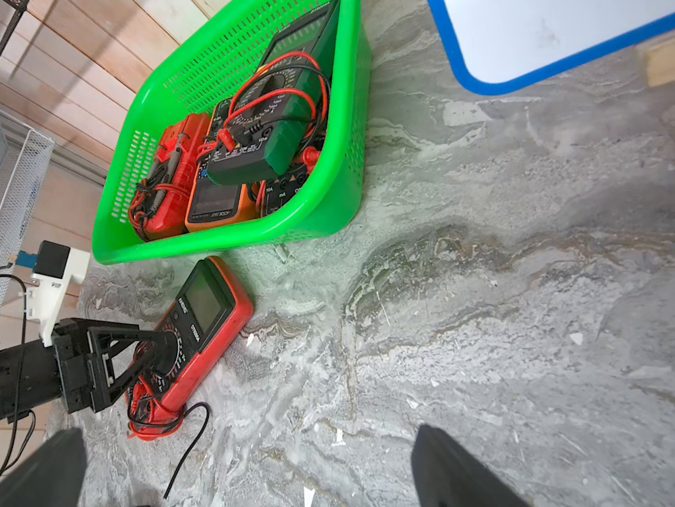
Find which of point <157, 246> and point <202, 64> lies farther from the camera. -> I'd go with point <202, 64>.
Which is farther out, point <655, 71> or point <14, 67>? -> Point <14, 67>, I'd say.
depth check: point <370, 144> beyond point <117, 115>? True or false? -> false
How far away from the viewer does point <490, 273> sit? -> I'd say 26.1 centimetres.
